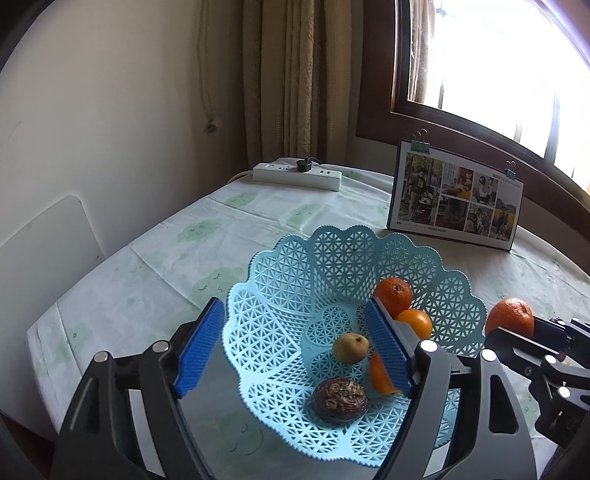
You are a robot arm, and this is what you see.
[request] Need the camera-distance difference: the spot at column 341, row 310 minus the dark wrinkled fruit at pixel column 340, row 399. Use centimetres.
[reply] approx. 9.4 cm
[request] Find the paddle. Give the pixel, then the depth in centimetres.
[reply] not in this picture
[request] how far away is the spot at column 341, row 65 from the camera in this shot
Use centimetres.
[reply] approx. 53.3 cm
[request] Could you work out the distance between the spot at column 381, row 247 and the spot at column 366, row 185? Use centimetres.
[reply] approx. 27.5 cm
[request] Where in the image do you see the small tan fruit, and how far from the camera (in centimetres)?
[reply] column 350, row 348, 15.5 cm
